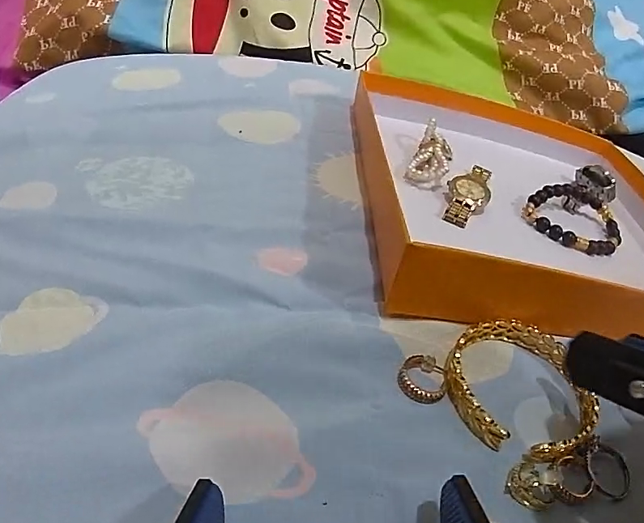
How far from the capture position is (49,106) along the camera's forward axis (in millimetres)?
291

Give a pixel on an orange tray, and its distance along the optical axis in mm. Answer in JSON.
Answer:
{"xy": [556, 305], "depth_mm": 173}

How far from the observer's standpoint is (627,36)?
0.53m

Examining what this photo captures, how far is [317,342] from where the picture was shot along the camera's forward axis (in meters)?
0.17

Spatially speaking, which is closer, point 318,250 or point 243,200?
point 318,250

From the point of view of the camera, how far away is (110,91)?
315 mm

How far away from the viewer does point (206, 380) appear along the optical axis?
14.6 centimetres

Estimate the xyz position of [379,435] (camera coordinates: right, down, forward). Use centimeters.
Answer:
(1.7, 5.1, 14.1)

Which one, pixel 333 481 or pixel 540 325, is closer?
pixel 333 481

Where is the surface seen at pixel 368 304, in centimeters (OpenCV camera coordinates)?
(1.7, 1.6, 18.5)

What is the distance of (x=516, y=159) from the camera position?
1.076 feet

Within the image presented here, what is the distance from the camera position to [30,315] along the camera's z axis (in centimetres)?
15.4

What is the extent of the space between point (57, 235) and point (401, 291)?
140 millimetres

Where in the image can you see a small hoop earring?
(420,382)

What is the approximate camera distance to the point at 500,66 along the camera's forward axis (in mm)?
503

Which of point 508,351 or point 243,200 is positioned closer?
point 508,351

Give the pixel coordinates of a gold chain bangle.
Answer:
[462,391]

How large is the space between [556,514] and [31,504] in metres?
0.15

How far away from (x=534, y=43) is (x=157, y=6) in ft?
1.33

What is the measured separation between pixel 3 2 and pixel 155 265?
0.45m
